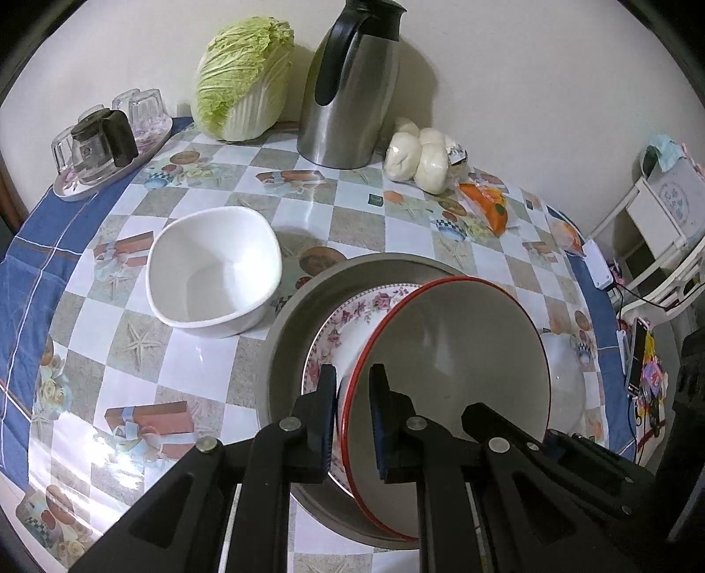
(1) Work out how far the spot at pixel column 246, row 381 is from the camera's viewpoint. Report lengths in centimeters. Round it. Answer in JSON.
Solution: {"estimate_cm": 20}
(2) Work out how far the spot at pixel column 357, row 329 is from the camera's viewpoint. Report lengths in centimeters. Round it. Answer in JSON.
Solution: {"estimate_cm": 21}
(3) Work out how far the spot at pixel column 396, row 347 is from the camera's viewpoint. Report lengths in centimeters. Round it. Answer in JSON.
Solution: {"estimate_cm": 14}
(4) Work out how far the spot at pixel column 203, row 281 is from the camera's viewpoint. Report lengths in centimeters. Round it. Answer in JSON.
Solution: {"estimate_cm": 24}
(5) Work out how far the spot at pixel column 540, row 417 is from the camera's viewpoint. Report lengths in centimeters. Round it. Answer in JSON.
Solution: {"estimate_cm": 11}
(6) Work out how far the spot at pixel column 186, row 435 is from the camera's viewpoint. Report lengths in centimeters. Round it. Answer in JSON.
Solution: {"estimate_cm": 17}
